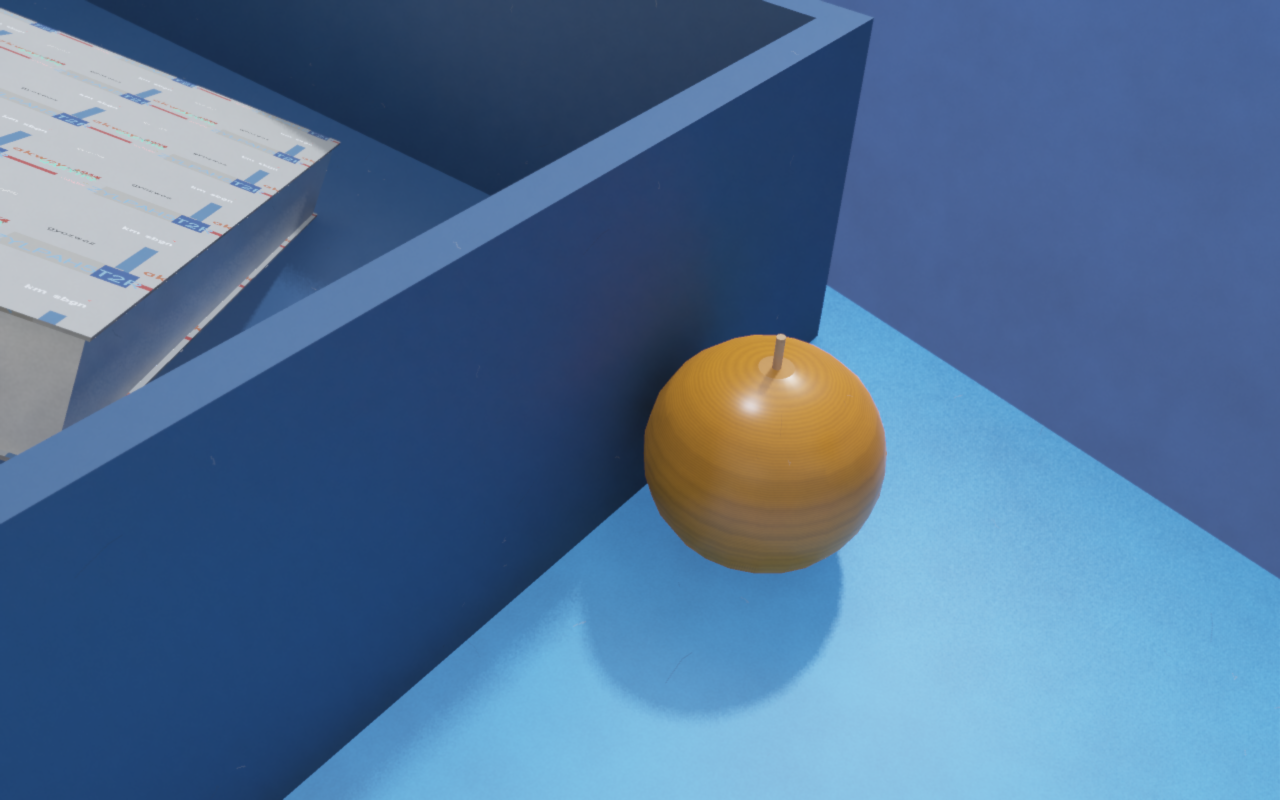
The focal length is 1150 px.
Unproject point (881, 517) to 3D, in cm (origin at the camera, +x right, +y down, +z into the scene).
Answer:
(7.4, 3.6, 35.3)

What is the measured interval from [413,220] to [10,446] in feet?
0.819

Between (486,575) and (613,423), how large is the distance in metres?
0.056

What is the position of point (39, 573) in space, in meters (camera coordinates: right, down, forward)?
(-0.098, 0.028, 0.188)

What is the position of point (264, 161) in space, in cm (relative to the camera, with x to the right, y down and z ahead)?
(-12.6, -8.0, 38.5)

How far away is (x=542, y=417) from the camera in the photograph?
0.293 metres

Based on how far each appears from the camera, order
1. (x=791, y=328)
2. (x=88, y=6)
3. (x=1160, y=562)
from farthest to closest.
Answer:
(x=88, y=6) > (x=791, y=328) > (x=1160, y=562)

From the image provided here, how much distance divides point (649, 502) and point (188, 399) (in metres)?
0.176

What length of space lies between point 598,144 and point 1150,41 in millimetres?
529

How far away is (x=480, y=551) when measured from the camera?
0.297 meters

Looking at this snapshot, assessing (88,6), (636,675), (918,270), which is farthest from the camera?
(918,270)

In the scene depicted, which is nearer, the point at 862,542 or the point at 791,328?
the point at 862,542

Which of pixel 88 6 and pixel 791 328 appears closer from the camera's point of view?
pixel 791 328

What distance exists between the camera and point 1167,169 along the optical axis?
2.300 feet

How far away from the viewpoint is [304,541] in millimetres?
238

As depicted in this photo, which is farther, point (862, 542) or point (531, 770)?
point (862, 542)

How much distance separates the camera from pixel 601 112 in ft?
1.369

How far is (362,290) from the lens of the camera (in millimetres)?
228

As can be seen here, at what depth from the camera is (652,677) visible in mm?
305

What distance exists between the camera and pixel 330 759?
28.3cm

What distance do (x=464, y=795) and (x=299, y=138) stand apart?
10.38 inches

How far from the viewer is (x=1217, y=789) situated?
28.6 cm

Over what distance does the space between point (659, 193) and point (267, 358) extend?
0.117m
